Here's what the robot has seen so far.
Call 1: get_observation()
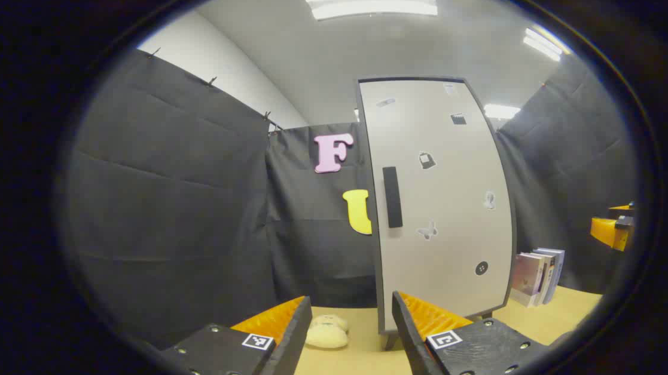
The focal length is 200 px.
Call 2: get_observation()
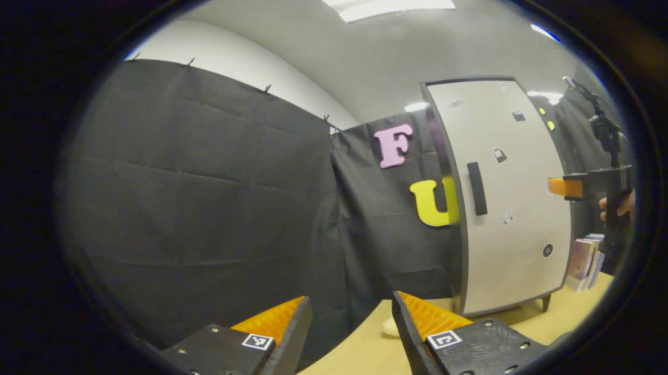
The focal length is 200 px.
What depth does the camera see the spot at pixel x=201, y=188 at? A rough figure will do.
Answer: 61 cm
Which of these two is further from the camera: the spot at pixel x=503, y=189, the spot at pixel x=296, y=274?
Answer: The spot at pixel x=296, y=274
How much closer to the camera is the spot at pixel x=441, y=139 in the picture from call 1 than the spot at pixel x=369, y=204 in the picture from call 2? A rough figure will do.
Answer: 78 cm
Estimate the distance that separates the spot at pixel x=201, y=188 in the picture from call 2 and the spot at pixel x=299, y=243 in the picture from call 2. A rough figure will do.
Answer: 58 cm
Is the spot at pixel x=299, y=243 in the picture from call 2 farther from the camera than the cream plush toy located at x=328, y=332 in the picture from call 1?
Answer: Yes
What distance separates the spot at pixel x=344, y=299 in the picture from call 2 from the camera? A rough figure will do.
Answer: 103 cm
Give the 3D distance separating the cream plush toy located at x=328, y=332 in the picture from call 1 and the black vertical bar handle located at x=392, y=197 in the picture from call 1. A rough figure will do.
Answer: 51 cm
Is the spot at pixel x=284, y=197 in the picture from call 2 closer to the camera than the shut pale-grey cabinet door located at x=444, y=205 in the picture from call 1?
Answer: No
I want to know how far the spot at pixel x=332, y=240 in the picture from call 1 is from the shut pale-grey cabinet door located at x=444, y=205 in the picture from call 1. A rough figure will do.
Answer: 75 cm
